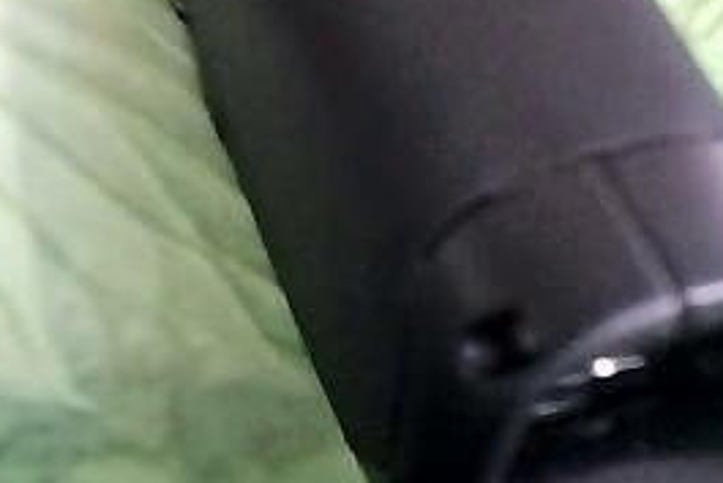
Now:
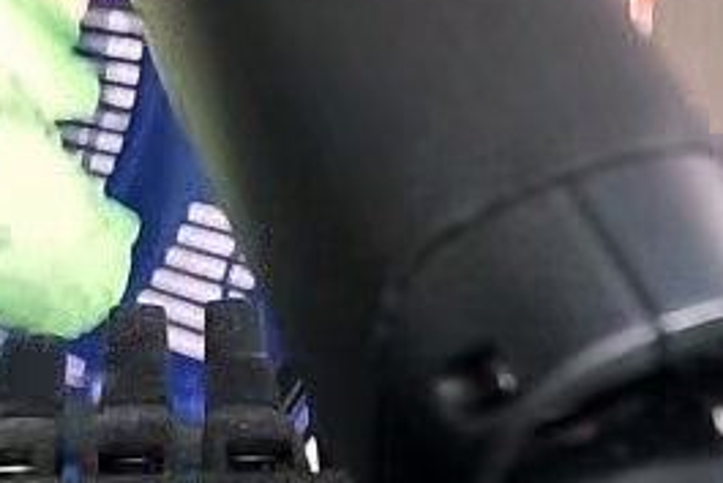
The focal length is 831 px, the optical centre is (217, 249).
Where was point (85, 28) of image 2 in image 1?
out of view
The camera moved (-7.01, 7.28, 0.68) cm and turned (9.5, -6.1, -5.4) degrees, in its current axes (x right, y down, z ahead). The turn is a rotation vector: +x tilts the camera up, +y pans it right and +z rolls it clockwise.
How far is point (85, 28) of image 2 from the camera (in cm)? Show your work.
Same point in image 1: out of view, so can't triangulate
Estimated depth ≈ 40.0 cm
